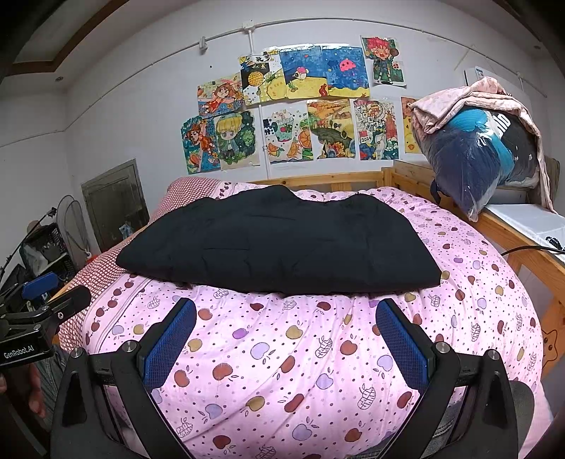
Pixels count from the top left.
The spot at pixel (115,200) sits 145.7 centimeters from the camera.
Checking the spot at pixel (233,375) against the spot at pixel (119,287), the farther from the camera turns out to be the spot at pixel (119,287).
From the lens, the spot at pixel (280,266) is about 29.5 centimeters away.
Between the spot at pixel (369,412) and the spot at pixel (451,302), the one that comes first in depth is the spot at pixel (369,412).
